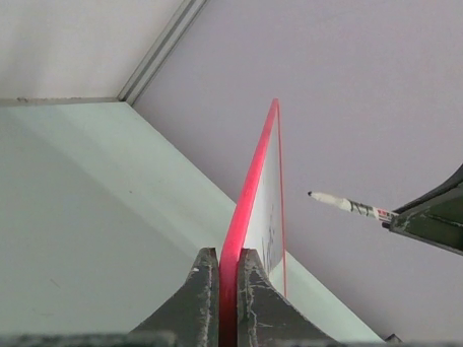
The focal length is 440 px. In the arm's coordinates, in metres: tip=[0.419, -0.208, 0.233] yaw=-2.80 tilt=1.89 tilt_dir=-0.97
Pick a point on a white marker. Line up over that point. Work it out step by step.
White marker: at (342, 203)
Spot straight below the gripper: (231, 259)
Offset right in the picture ≈ 0.130 m
Offset up in the picture ≈ 0.221 m
Picture right, in the arm's axes = (cos(yaw), sin(yaw)) = (cos(-2.80), sin(-2.80)) = (-0.942, -0.335)
Picture up, in the arm's axes = (-sin(yaw), cos(yaw)) = (0.335, -0.942)
Move = offset right × picture right + offset up × picture up = 0.130 × (-0.942, -0.335) + 0.221 × (0.335, -0.942) = (-0.048, -0.252) m
Goal = tip + move = (0.419, -0.208) + (-0.048, -0.252) = (0.371, -0.460) m
Distance to move = √((-0.048)² + (-0.252)²) = 0.257 m
Lined up before moving (within 0.02 m)? 0.257 ≥ 0.02, so no
